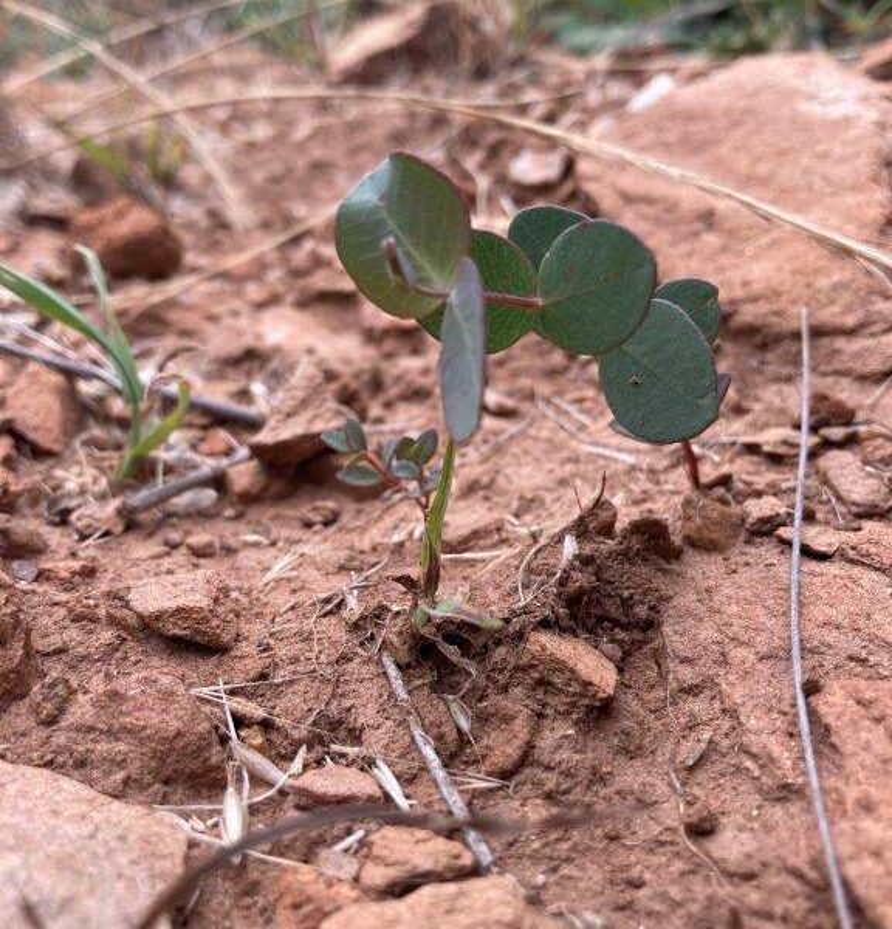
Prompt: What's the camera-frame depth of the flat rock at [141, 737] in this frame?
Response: about 290 millimeters

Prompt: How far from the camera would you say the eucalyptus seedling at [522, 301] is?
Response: about 285 millimeters

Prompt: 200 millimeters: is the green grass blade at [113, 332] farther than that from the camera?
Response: yep

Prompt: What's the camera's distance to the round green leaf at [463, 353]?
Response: about 262 millimeters

